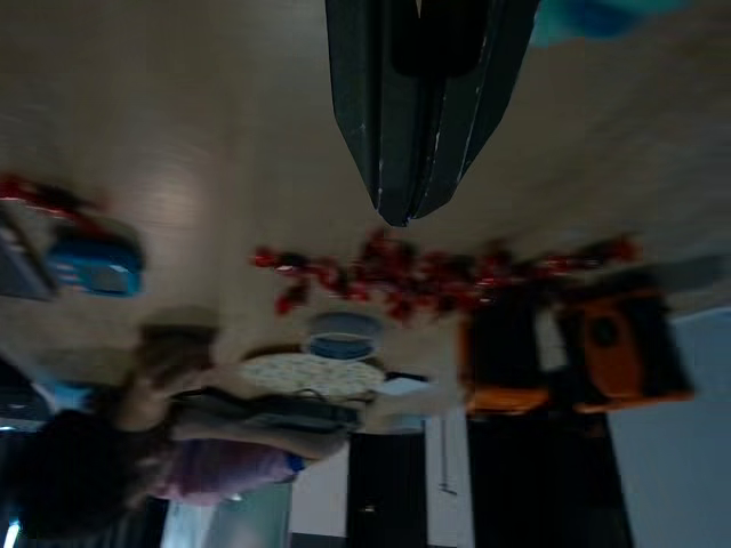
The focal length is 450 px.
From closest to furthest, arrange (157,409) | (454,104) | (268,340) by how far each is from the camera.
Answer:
(454,104) → (268,340) → (157,409)

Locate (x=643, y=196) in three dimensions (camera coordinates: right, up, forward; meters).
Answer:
(0.162, 0.048, 0.276)

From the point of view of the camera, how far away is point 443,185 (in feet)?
0.281

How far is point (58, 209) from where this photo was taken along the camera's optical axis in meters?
0.285

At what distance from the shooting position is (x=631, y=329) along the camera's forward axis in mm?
352

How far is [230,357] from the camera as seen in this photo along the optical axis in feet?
1.879

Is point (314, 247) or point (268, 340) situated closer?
point (314, 247)

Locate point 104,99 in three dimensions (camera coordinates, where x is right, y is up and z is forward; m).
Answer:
(-0.124, 0.084, 0.218)

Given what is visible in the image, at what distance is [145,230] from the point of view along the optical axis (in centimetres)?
31.7

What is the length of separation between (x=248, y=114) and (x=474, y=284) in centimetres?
21.1

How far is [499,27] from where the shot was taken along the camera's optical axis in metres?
0.062

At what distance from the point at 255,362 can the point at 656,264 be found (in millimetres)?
425

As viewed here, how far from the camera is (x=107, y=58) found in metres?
0.198

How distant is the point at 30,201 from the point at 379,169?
281mm

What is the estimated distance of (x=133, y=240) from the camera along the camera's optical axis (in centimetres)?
32.9

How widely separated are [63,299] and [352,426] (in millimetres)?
537

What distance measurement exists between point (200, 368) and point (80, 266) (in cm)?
18.5

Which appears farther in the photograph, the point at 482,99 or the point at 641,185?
the point at 641,185

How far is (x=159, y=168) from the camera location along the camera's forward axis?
261 mm

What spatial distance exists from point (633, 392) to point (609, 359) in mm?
28

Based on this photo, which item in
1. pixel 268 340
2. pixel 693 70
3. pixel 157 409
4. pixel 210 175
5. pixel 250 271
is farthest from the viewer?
pixel 157 409

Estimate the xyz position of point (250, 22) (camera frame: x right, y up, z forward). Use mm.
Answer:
(-46, 100, 182)

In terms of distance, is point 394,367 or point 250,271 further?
point 394,367
